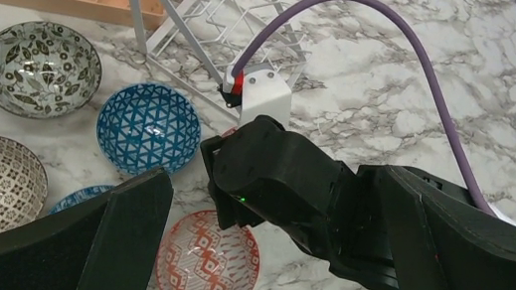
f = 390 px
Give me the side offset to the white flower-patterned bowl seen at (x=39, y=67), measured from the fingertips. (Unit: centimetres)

29.9 centimetres to the left

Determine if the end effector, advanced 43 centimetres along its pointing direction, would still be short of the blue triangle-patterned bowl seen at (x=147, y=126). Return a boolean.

False

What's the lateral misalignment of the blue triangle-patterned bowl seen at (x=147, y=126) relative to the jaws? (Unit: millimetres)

176 millimetres to the left

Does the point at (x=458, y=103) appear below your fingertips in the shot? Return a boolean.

False

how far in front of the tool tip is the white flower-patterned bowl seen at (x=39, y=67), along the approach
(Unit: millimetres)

275 millimetres

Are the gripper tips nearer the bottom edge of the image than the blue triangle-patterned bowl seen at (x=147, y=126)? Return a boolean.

True

